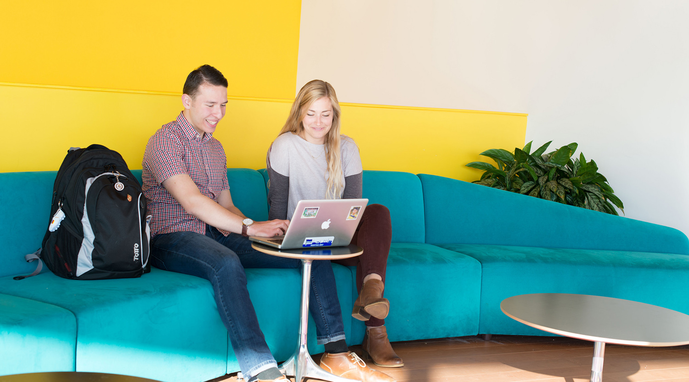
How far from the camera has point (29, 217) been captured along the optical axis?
6.71ft

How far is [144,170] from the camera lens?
2.20m

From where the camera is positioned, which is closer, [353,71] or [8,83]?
[8,83]

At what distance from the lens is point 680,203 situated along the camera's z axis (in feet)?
11.3

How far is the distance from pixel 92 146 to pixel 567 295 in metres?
1.93

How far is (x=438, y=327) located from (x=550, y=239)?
1.03m

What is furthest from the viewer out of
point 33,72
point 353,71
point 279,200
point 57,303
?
point 353,71

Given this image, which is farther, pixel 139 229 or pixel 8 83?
pixel 8 83

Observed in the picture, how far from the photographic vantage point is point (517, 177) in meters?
3.72

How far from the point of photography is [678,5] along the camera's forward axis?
3.44 m

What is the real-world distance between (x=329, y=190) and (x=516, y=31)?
276cm

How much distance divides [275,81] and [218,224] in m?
3.95

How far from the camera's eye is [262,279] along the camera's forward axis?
209 cm

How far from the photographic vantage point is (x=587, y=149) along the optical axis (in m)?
3.91

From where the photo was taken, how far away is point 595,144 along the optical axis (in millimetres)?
3861

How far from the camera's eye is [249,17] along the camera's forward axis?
18.1ft

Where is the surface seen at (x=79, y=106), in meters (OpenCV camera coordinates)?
(-1.26, -0.40, 2.59)

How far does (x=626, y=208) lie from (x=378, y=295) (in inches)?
100

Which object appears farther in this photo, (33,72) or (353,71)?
(353,71)

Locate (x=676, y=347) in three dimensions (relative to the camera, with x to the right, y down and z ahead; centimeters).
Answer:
(171, 81, 280)

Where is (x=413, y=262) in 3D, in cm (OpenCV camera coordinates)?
(32, 33, 255)

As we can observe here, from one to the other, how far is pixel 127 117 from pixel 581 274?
2.41 m

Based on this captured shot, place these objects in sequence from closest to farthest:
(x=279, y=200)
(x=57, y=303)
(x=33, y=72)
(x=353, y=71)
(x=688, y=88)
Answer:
1. (x=57, y=303)
2. (x=279, y=200)
3. (x=688, y=88)
4. (x=33, y=72)
5. (x=353, y=71)
